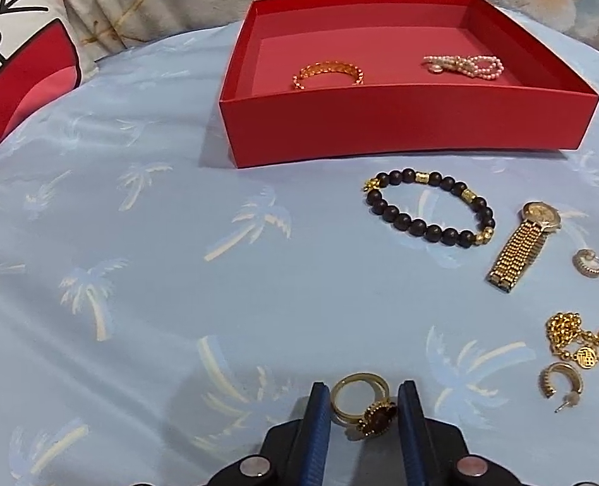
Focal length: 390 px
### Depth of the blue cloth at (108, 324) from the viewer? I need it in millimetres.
I'd estimate 157 mm.

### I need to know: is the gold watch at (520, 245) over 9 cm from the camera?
yes

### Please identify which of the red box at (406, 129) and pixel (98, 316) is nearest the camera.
Pixel (98, 316), by the look of it.

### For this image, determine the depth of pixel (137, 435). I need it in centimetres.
Approximately 11.9 cm.

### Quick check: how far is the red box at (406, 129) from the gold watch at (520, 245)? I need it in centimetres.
It comes to 9.5 cm.

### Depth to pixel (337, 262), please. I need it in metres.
0.173 m or so.

